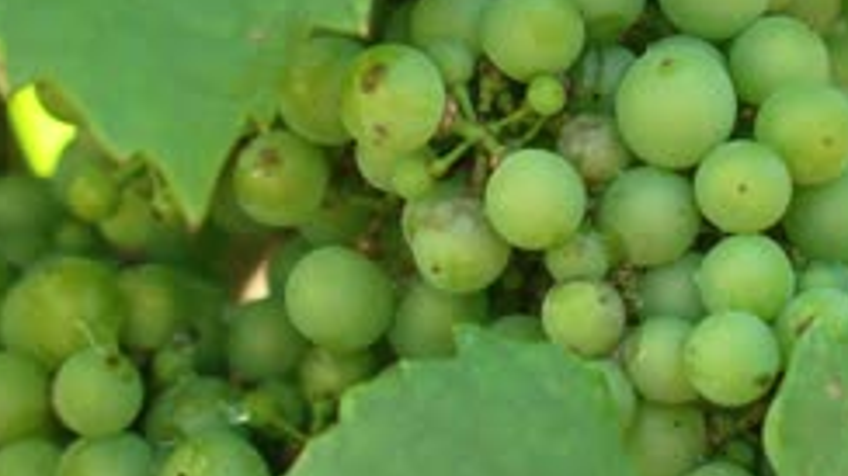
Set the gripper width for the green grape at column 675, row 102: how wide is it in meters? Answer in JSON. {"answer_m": 0.014}
